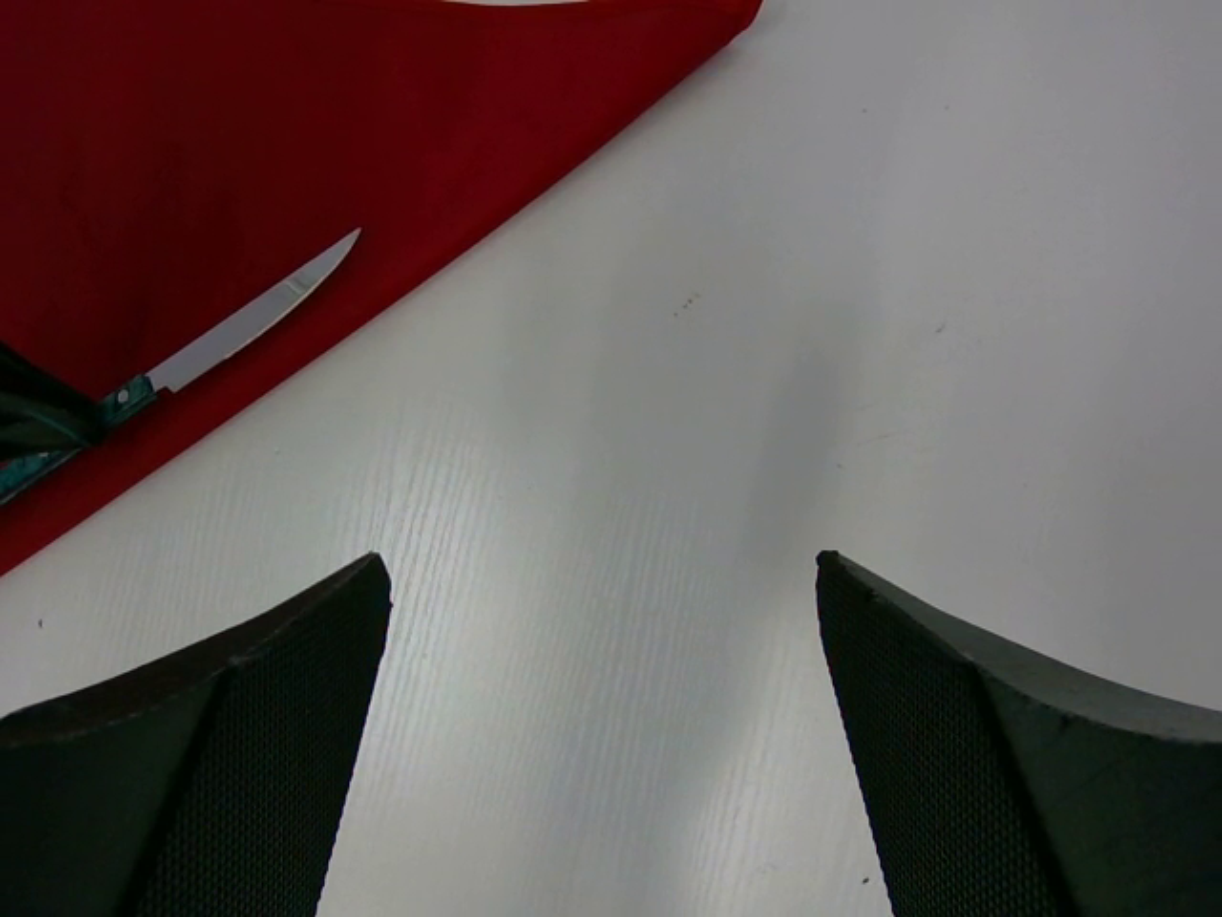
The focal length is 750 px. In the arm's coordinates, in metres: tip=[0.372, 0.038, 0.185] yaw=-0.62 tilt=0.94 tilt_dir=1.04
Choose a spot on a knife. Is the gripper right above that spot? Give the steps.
Knife: pixel (251, 331)
Spot straight below the gripper: (651, 537)
Offset right in the picture ≈ -0.185 m
Offset up in the picture ≈ 0.095 m
Picture right, in the arm's axes = (cos(yaw), sin(yaw)) = (cos(-0.62), sin(-0.62)) = (0.814, -0.581)
Picture up, in the arm's axes = (-sin(yaw), cos(yaw)) = (0.581, 0.814)
Move = offset right × picture right + offset up × picture up = -0.185 × (0.814, -0.581) + 0.095 × (0.581, 0.814) = (-0.095, 0.185) m
Goal = tip + move = (0.372, 0.038) + (-0.095, 0.185) = (0.277, 0.223) m
Distance to move = √((-0.095)² + 0.185²) = 0.208 m
Lined up (within 0.02 m)? 0.208 ≥ 0.02, so no
